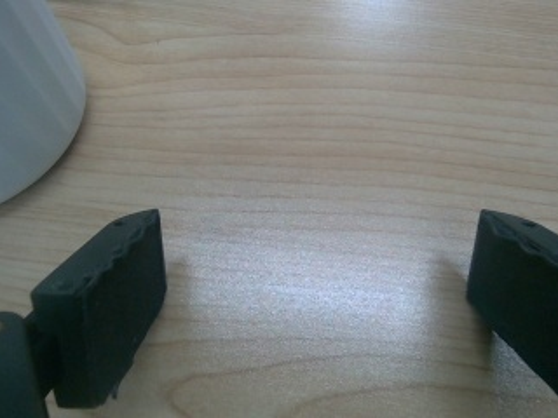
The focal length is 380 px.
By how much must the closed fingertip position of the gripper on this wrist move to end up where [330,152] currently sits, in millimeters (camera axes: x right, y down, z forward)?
(7, -26, 18)

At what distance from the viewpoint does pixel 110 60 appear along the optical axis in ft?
0.486

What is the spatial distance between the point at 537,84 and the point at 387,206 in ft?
0.276

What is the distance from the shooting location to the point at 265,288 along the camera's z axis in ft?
0.357

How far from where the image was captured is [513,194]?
123 mm

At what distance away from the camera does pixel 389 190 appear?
0.405 feet

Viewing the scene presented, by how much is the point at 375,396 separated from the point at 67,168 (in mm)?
118

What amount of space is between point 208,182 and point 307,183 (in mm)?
33

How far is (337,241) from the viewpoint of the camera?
11.5 cm

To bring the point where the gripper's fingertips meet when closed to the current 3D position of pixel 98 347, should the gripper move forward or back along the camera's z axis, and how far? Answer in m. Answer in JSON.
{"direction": "back", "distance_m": 0.048}

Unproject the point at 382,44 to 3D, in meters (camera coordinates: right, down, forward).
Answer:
(0.042, -0.067, 0.152)

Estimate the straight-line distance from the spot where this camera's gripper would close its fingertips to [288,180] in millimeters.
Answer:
22

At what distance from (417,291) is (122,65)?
134 mm

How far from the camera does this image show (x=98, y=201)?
0.400 ft

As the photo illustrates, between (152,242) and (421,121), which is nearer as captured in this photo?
(152,242)

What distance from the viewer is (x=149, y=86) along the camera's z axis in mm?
142

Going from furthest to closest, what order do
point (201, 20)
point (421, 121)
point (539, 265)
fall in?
1. point (201, 20)
2. point (421, 121)
3. point (539, 265)

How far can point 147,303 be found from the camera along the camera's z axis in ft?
0.267

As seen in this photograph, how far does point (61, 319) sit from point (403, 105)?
0.126m

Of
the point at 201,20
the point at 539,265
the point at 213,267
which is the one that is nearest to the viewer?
the point at 539,265

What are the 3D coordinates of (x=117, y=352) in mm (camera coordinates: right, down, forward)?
(-30, 27, 70)

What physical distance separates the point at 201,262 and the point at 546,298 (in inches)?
3.33

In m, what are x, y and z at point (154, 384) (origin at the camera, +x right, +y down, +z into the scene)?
(-0.032, 0.045, 0.098)

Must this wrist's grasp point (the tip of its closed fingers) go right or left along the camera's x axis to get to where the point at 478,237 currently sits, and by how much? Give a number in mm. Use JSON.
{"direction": "right", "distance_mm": 35}

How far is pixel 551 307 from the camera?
0.221 ft

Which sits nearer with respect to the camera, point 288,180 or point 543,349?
point 543,349

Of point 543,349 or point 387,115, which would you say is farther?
point 387,115
